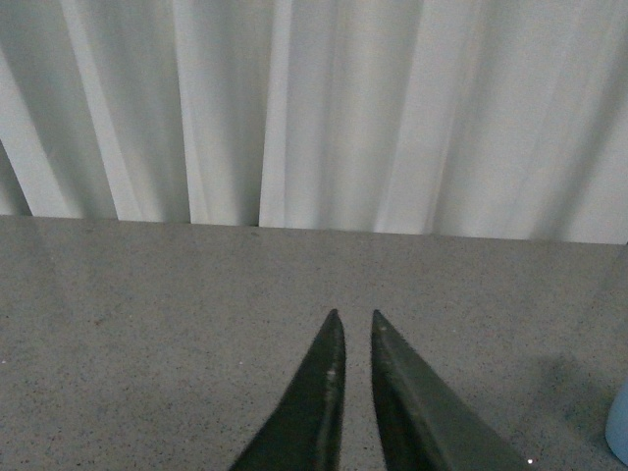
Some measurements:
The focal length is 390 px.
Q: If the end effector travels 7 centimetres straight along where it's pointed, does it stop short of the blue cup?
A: yes
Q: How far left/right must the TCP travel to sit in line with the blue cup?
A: 26.5 centimetres right
